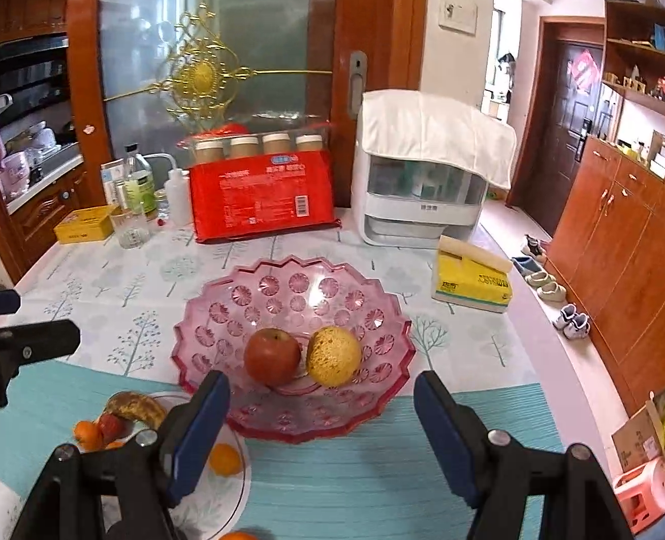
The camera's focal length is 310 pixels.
The yellow tissue box near [470, 282] lies at roughly 47 centimetres from the camera.
The z-distance from the camera to the red cup pack near [264, 193] is 58 centimetres.
The image puts the spot at [188, 370] at a depth of 29 centimetres.
The difference in camera distance, the spot at [542, 105] minus the spot at [149, 399], is 195 centimetres.
